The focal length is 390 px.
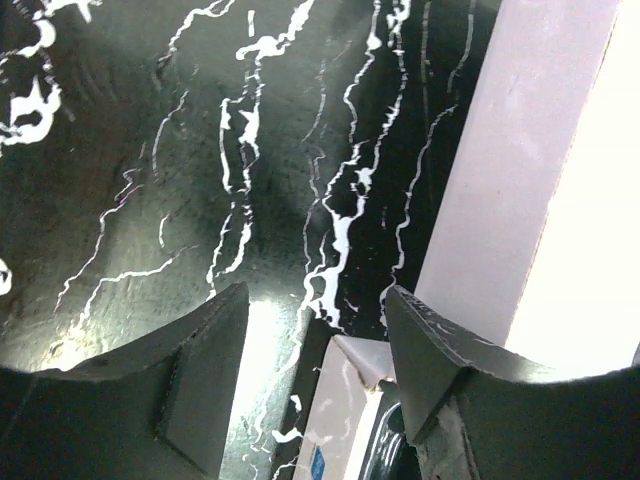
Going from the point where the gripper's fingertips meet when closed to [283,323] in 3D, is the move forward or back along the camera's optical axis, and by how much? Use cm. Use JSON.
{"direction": "forward", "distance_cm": 6.2}

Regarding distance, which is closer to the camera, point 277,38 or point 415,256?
point 277,38

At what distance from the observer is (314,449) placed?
201 millimetres

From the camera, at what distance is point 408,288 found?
231mm

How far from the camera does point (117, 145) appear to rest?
0.17m

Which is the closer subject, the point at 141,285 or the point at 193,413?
the point at 193,413

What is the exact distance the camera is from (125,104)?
174 mm

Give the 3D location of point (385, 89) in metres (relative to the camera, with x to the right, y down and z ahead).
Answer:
(0.034, -0.083, 0.209)

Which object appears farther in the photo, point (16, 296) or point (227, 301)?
point (16, 296)

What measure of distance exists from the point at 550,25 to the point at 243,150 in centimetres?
13.3

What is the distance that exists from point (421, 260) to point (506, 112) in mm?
115

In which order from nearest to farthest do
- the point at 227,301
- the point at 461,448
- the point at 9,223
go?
the point at 461,448, the point at 227,301, the point at 9,223

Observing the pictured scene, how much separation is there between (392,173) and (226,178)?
3.55 inches

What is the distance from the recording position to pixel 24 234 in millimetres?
169

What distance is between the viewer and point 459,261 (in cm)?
13.7

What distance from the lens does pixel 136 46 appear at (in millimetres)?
172

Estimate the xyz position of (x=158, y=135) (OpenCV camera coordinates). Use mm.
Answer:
(-75, -50, 180)

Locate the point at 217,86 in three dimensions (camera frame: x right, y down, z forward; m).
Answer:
(-0.049, -0.075, 0.184)

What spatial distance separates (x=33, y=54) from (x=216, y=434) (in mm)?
169

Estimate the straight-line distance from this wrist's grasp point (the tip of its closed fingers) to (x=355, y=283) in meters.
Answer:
0.07

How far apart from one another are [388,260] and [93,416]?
187 mm

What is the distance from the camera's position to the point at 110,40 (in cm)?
16.8

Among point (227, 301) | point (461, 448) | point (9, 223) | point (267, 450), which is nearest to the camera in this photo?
point (461, 448)

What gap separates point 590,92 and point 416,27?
13.1 centimetres

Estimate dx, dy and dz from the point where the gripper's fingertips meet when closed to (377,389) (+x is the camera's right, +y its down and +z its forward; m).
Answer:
(0.024, 0.038, 0.003)

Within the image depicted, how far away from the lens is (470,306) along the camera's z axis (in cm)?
12.9

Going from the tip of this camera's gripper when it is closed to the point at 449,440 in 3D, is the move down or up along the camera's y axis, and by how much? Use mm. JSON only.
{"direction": "down", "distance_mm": 20}
